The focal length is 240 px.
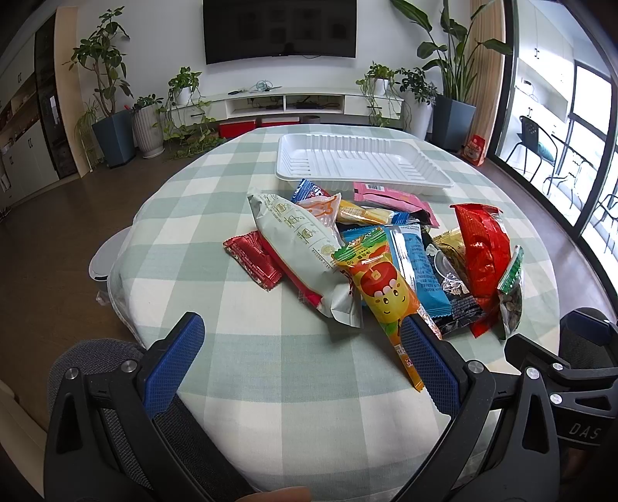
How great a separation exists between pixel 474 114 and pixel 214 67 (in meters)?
2.627

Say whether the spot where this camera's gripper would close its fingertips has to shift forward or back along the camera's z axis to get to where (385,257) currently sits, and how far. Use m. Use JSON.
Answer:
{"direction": "forward", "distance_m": 0.034}

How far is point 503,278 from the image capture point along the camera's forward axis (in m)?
0.153

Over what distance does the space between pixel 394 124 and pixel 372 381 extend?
2409 millimetres

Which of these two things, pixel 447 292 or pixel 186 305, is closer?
pixel 447 292

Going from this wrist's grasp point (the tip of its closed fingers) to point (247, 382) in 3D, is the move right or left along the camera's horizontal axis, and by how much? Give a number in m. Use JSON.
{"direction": "left", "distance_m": 0.041}

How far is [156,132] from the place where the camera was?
1721 millimetres

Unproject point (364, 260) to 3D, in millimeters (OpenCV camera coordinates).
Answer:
(44, 8, 165)

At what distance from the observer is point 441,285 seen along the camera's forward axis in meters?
0.186

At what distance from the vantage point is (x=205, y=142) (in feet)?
5.859

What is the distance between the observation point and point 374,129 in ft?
1.928

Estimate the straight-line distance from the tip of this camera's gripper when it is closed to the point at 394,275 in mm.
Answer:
73

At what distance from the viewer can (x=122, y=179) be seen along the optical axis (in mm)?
1588

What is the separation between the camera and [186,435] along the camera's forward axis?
0.114 metres

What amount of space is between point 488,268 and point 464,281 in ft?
0.094

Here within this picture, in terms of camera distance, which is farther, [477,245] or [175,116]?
[175,116]

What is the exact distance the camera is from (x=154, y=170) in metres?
1.624

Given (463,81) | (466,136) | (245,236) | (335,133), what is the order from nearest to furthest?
(245,236)
(335,133)
(463,81)
(466,136)

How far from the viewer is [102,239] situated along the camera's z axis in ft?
3.470

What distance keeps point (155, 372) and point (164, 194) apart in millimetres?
382

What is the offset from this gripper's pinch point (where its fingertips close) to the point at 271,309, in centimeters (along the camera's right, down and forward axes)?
(-2.7, 1.9, 7.7)

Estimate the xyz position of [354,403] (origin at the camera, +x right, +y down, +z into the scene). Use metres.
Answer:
(0.038, 0.113, 0.145)

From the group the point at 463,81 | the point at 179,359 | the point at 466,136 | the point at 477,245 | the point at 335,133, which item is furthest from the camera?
the point at 466,136

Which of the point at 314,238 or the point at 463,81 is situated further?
the point at 463,81

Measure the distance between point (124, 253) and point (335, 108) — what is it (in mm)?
2100

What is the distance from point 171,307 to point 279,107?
2.139 m

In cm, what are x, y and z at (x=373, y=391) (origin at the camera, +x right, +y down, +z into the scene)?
(5.3, 10.7, 15.1)
